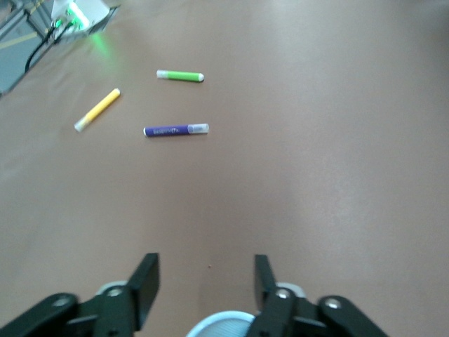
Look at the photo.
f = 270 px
Relative to my fingers, the blue marker at pixel x=187, y=129 is on my left.
In the pointing direction, the distance still to close between the jaws and the blue marker at pixel x=187, y=129 is 33.1 cm.
